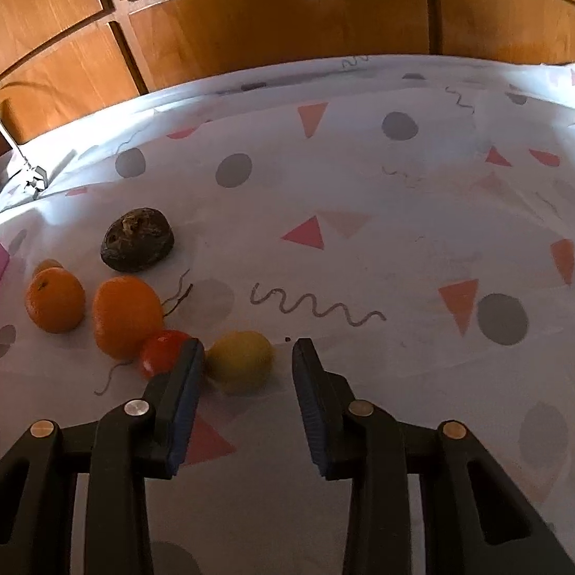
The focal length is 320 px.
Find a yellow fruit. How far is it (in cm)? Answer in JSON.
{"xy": [242, 362], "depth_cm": 12.1}
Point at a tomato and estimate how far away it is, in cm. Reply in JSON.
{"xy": [163, 351], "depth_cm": 12.8}
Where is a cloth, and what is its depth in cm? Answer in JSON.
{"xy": [411, 221], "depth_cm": 17.2}
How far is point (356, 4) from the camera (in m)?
0.270
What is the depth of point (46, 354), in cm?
16.3
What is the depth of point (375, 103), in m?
0.227
